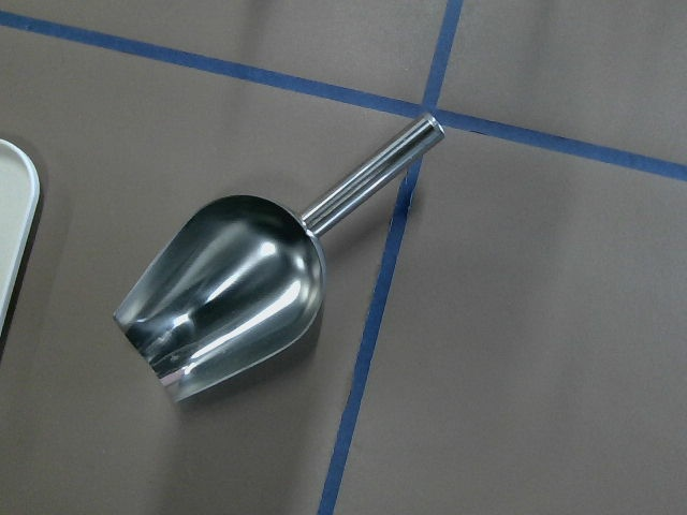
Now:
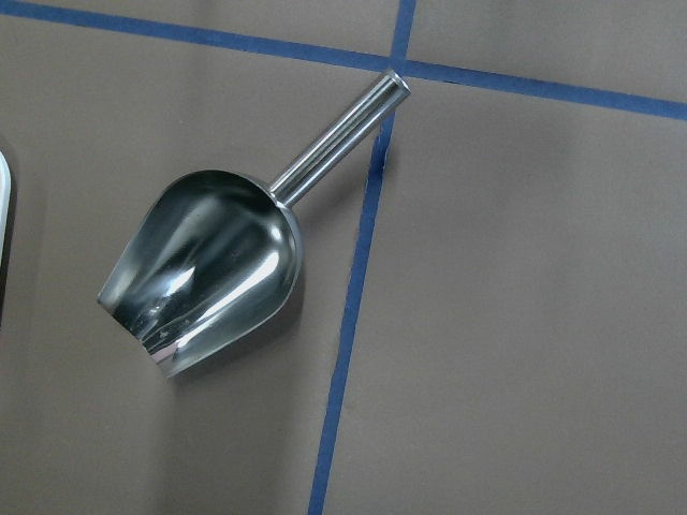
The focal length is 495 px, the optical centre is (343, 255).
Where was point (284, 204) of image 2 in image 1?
[314, 233]
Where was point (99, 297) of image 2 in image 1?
[114, 314]
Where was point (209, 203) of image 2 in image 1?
[236, 229]
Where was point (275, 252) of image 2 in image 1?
[297, 281]
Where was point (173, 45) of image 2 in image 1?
[215, 77]
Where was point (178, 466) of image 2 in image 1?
[174, 499]
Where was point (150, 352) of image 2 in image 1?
[159, 376]
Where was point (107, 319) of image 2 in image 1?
[120, 337]
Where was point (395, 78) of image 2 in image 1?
[432, 121]
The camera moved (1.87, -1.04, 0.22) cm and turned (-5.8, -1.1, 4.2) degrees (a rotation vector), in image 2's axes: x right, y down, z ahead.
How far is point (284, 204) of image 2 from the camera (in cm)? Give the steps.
In image 1: (314, 233)
Lens distortion: small
Without the rotation = (314, 233) rotated by (5.8, 1.1, -4.2) degrees = (320, 184)
Parallax in x = 320 - 284 = 36 px
Pixels from centre = 320 - 343 = -23 px
Depth = (focal length × move right - pixels from centre × move ahead) / parallax = (495 × 1.87 - (-23) × 0.22) / 36 = (925.65 - (-5.06)) / 36 = 930.71 / 36 = 25.9 cm
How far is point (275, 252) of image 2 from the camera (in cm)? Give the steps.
In image 1: (297, 281)
Lens distortion: small
Without the rotation = (297, 281) rotated by (5.8, 1.1, -4.2) degrees = (307, 234)
Parallax in x = 307 - 275 = 32 px
Pixels from centre = 307 - 343 = -36 px
Depth = (focal length × move right - pixels from centre × move ahead) / parallax = (495 × 1.87 - (-36) × 0.22) / 32 = (925.65 - (-7.92)) / 32 = 933.57 / 32 = 29.2 cm
